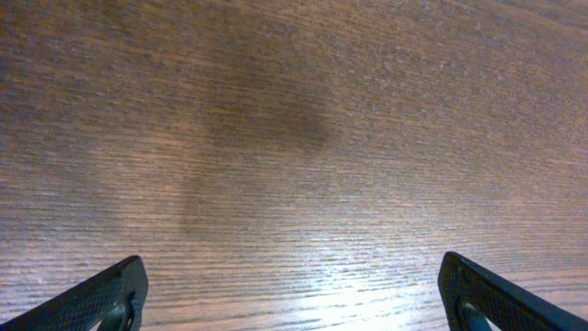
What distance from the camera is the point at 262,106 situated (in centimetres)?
11.5

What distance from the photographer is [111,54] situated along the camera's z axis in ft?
0.32

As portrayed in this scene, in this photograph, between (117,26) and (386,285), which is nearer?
(117,26)

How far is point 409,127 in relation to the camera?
13.4 cm

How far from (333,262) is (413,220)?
4.5cm

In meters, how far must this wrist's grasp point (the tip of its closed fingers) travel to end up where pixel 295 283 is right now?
0.04

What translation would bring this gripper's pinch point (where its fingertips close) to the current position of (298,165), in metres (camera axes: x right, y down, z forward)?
(0.002, -0.034, 0.028)

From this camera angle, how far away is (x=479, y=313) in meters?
0.08

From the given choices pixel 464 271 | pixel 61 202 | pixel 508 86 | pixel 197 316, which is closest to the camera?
pixel 464 271

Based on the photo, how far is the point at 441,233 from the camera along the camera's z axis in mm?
151

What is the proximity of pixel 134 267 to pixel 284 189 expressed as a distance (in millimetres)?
60

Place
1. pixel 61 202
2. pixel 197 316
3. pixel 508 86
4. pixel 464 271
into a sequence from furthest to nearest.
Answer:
pixel 508 86 > pixel 197 316 > pixel 61 202 > pixel 464 271

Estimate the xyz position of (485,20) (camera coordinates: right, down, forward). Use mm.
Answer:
(87, -66, 135)

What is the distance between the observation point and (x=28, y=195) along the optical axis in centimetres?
9.9

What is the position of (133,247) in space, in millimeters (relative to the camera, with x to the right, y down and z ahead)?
(-61, 31, 112)

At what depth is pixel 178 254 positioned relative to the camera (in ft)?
0.38

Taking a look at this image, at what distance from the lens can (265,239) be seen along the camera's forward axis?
0.411 feet

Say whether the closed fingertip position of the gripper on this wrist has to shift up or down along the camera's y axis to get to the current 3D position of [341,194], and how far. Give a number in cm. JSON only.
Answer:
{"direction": "up", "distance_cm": 2.1}

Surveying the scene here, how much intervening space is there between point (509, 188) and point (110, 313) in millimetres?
185

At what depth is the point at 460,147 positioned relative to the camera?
0.473 feet

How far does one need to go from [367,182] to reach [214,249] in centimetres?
7.1

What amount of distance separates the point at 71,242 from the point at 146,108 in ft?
0.18

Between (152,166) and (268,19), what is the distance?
6.9 cm

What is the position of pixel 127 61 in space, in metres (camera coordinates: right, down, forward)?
(-0.057, -0.035, 0.100)

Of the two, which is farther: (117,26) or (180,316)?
(180,316)

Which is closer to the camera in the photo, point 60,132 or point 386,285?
point 60,132

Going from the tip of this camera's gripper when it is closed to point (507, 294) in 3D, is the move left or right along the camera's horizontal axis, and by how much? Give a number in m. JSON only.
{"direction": "right", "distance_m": 0.050}
